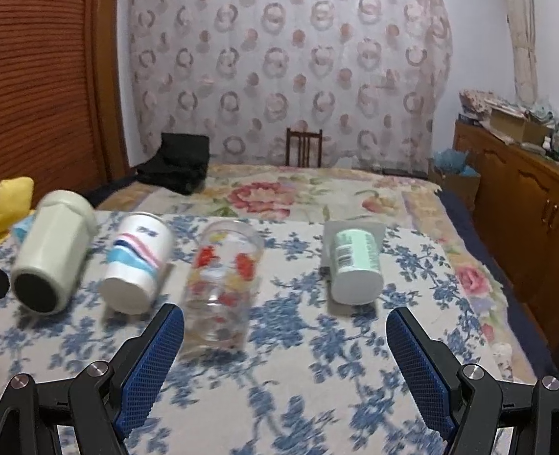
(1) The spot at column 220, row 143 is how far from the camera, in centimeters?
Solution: 207 centimeters, roughly.
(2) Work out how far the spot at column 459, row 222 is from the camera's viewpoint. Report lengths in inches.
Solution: Its depth is about 37 inches.
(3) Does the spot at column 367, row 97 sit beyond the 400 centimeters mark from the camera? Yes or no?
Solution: No
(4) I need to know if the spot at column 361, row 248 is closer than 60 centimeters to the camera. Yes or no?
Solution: Yes
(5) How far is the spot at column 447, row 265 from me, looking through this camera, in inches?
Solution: The spot at column 447, row 265 sits about 12 inches away.
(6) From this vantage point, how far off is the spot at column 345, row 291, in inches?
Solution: It's about 10 inches away.
